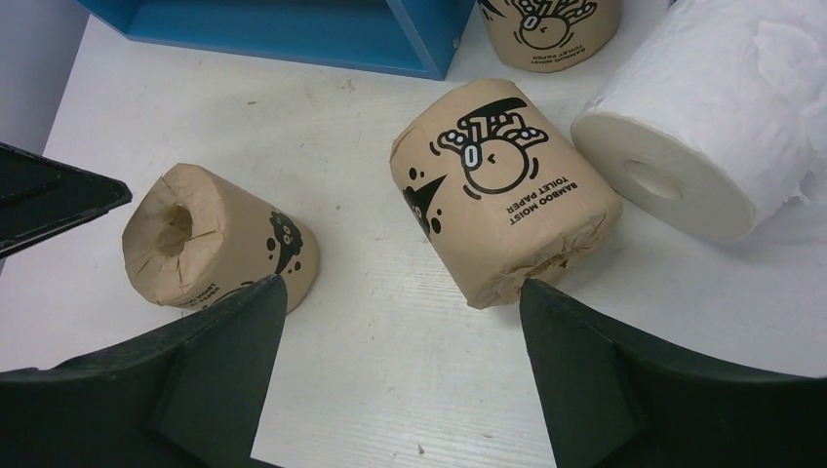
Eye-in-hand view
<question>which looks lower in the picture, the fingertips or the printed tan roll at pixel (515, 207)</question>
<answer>the fingertips</answer>
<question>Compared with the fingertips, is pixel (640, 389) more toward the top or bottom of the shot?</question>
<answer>bottom</answer>
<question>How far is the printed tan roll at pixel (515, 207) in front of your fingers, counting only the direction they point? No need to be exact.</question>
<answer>7 centimeters</answer>
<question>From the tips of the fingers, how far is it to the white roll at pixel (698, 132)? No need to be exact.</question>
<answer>15 centimeters</answer>
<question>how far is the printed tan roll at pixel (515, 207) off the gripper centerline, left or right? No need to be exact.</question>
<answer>6 centimeters to the right</answer>
